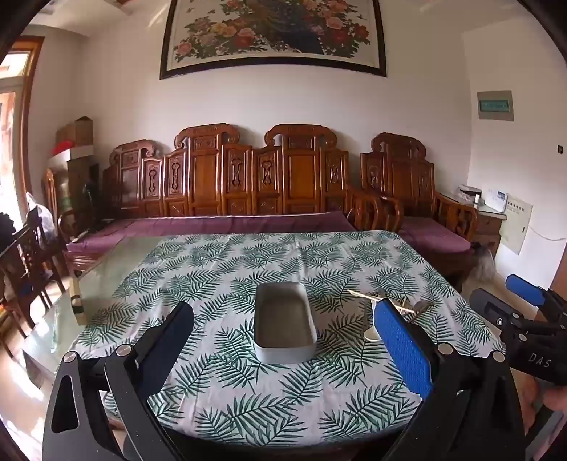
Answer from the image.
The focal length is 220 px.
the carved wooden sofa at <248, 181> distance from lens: 156.4 cm
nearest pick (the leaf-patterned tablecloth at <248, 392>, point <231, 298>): the leaf-patterned tablecloth at <248, 392>
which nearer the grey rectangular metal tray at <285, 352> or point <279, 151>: the grey rectangular metal tray at <285, 352>
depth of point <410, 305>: 52.3 cm
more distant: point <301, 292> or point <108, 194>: point <108, 194>
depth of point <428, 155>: 157.1 cm
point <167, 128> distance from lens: 148.0 cm
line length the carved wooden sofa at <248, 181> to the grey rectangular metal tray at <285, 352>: 135.3 cm
